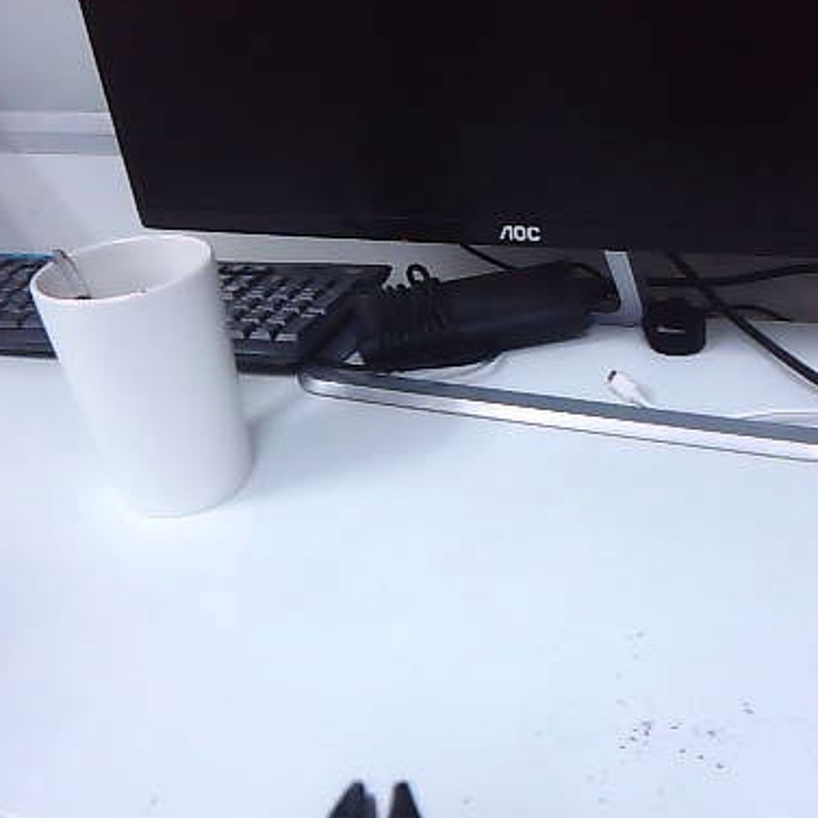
Question: To drag the cup toward the centre of the photo, which way should it be pulled, left or right?
Answer: right

Question: To centre the cup, which direction would be productive to pan, right or left?
Answer: left

